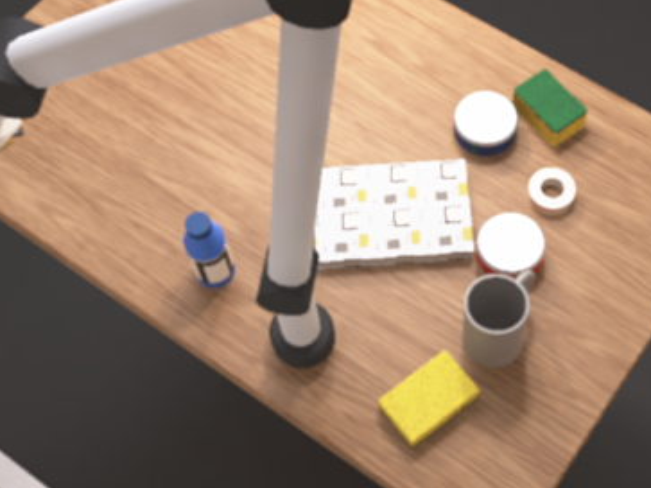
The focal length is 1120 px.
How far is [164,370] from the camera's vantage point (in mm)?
2298

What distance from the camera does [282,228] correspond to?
3.495 feet

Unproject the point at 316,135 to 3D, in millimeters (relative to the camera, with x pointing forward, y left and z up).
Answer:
(917, 7, 88)

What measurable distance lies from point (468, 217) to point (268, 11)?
669mm

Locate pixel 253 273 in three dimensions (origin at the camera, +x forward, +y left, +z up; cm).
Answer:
(141.2, 8.8, -3.6)

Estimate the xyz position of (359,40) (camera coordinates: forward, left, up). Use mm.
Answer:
(1567, -47, 284)

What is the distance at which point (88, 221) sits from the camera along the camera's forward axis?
4.810ft

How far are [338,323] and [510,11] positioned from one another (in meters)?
1.495

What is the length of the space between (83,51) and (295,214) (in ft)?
0.825

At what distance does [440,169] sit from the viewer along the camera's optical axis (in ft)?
4.704

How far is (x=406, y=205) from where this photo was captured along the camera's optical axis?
1.414 meters

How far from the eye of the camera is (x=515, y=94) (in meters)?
1.465

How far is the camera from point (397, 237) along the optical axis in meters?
1.394

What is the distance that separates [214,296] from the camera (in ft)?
4.599

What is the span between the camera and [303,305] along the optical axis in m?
1.193

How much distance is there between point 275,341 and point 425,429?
204mm

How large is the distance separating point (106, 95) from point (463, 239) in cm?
53.2
